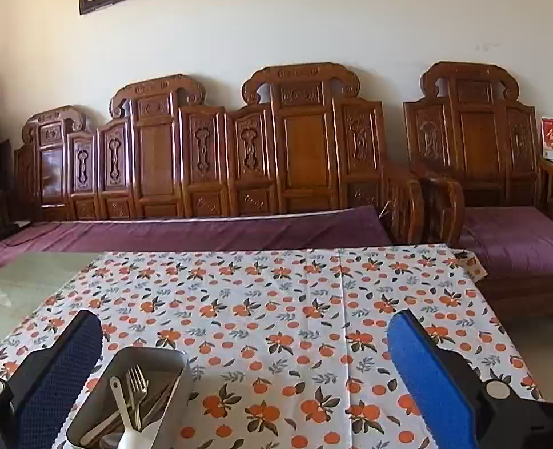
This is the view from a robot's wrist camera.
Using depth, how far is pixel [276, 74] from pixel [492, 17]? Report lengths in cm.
Close to 112.7 cm.
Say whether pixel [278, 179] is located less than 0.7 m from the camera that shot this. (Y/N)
N
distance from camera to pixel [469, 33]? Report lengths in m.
1.298 m.
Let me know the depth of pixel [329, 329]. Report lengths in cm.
60.9 cm from the camera.
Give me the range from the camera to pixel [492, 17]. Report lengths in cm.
124.3 cm or so.
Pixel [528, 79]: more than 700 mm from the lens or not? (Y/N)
Y
